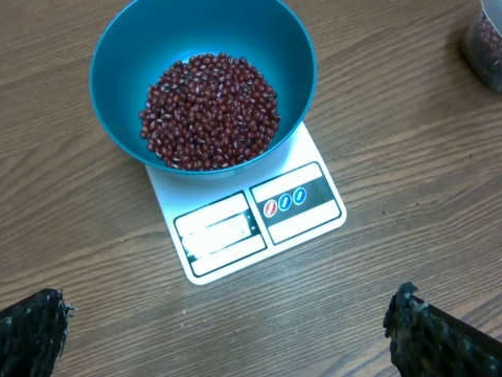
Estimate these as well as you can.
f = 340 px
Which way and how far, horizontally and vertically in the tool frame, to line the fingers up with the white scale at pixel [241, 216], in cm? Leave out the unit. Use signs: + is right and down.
(0.9, 8.1)
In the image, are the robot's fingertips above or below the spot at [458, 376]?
above
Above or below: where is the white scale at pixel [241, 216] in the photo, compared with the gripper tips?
above
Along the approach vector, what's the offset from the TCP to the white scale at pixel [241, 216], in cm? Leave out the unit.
18.9
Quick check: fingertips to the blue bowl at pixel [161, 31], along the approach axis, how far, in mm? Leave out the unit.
256
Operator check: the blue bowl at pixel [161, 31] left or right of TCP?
left
